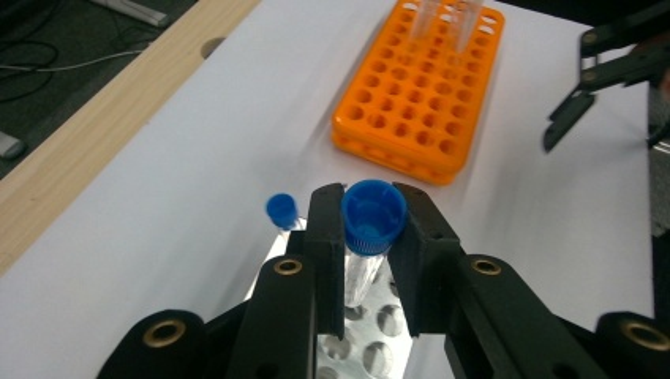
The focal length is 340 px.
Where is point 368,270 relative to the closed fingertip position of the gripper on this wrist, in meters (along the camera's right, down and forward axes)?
(0.003, 0.023, 0.016)

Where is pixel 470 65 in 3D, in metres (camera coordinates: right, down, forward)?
(0.141, -0.130, 0.358)

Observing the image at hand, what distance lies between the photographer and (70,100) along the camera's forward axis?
123.4 centimetres

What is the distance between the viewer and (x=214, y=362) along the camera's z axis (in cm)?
6.2

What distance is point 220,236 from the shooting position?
0.300 meters

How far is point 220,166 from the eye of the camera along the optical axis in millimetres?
334

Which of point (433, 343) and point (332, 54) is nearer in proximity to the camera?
point (433, 343)

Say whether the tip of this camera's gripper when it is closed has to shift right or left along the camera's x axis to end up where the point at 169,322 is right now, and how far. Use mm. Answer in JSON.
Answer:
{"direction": "left", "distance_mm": 38}

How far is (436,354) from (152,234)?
256 mm

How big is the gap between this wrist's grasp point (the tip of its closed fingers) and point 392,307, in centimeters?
11.6

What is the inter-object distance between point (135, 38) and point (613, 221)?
1659mm

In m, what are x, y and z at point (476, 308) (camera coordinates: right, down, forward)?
(0.026, 0.022, 0.062)

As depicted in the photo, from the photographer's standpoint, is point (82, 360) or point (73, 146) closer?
point (82, 360)

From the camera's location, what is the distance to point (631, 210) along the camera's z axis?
0.334 meters

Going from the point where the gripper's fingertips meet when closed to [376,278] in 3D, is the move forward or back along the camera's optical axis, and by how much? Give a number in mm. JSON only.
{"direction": "forward", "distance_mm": 101}

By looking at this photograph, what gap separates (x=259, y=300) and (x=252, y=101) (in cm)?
34.3

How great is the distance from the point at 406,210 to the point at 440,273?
0.065 ft

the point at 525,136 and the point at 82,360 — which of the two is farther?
the point at 525,136

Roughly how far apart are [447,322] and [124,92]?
0.449 metres

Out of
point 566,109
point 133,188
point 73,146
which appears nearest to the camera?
point 566,109

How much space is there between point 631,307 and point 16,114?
65.83 inches

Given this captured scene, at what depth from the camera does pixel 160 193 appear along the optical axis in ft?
1.040

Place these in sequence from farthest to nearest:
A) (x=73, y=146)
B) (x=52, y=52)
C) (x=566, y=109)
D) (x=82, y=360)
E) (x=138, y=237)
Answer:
(x=52, y=52) → (x=73, y=146) → (x=138, y=237) → (x=82, y=360) → (x=566, y=109)

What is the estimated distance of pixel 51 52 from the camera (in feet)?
4.378

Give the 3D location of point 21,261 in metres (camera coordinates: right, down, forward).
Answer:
(-0.259, 0.059, 0.281)

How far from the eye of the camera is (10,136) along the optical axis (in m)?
1.113

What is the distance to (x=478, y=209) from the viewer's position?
0.326m
